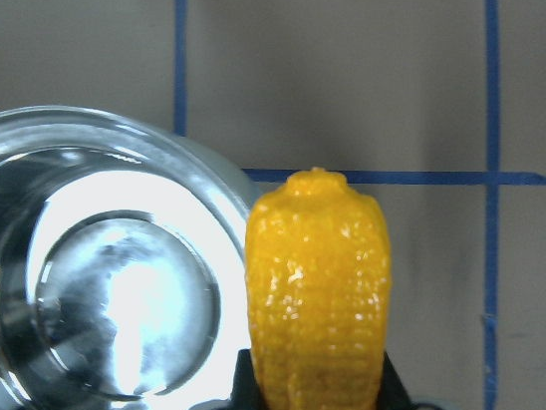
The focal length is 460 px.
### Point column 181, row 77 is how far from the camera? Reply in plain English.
Maybe 36.5 cm.

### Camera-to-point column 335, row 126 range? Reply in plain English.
35.6 cm or so.

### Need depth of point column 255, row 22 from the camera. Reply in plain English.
About 36.0 cm from the camera.

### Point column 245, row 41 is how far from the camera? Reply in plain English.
Maybe 36.1 cm.

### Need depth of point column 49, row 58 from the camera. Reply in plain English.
Roughly 37.3 cm from the viewpoint.

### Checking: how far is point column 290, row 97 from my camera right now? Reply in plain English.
I'd estimate 35.8 cm.

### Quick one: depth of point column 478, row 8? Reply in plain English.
34.7 cm from the camera.

